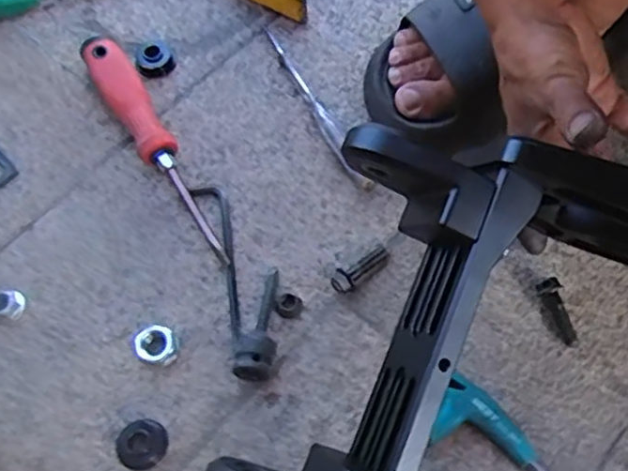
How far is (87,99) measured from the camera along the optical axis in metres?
0.55

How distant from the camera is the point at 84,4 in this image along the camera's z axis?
59.0 cm

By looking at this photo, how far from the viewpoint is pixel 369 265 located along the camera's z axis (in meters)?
0.48

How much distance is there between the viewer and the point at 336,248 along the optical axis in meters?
0.49

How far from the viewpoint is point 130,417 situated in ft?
1.49

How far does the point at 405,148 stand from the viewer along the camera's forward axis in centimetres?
35.1

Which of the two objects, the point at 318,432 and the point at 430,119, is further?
the point at 430,119

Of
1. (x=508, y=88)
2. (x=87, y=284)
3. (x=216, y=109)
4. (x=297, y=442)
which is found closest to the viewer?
(x=508, y=88)

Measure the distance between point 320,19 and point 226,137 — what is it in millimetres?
133

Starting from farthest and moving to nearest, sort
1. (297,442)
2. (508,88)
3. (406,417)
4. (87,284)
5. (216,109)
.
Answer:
(216,109) → (87,284) → (297,442) → (508,88) → (406,417)

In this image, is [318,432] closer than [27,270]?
Yes

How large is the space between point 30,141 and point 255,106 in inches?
6.62

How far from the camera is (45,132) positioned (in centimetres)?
54.1

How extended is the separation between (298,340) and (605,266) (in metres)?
0.22

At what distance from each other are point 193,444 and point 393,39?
1.063 ft

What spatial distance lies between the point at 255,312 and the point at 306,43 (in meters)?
0.23

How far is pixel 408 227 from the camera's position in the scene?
38.1cm

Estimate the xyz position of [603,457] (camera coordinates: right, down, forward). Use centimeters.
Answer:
(18.6, 14.3, 42.2)

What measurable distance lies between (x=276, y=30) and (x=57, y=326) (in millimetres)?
281

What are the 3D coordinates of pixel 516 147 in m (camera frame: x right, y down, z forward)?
(0.103, -0.045, 0.339)

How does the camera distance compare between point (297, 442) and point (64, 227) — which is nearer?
point (297, 442)

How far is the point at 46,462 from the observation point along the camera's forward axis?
0.45 metres

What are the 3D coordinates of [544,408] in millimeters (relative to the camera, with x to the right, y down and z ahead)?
(152, 114, 437)
